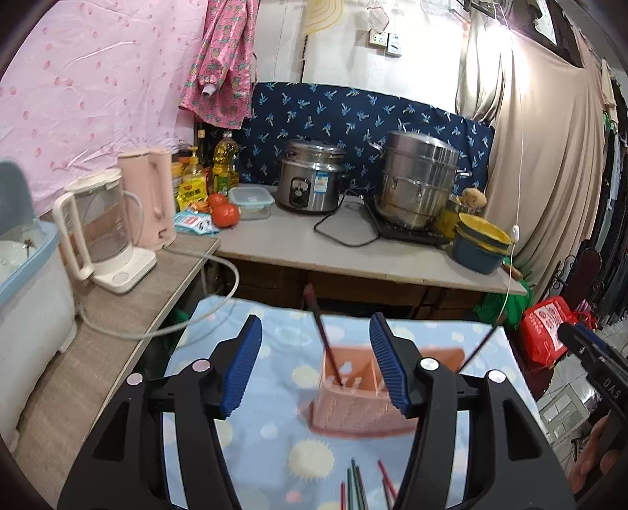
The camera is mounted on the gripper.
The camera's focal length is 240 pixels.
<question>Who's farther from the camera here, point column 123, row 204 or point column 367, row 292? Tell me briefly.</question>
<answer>point column 367, row 292</answer>
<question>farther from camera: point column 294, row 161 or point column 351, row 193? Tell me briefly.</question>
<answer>It would be point column 351, row 193.</answer>
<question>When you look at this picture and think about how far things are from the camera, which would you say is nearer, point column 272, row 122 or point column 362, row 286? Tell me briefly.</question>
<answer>Point column 362, row 286 is nearer.</answer>
